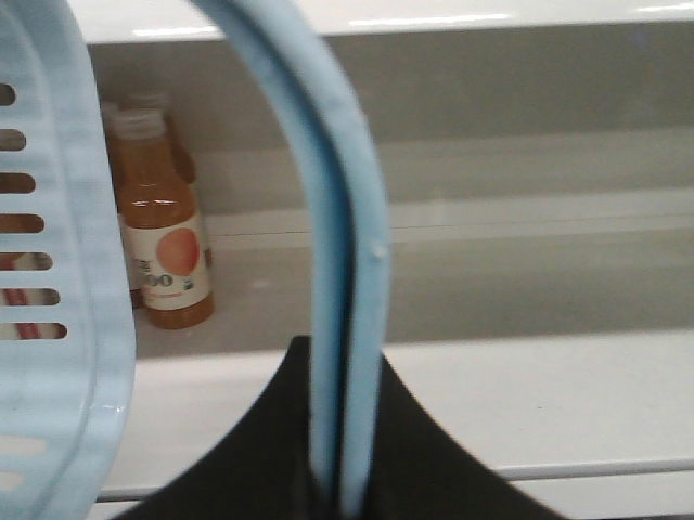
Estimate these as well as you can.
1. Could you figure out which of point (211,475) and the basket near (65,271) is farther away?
The basket near (65,271)
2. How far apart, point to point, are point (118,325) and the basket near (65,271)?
Roughly 3.4cm
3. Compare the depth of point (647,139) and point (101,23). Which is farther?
Point (647,139)
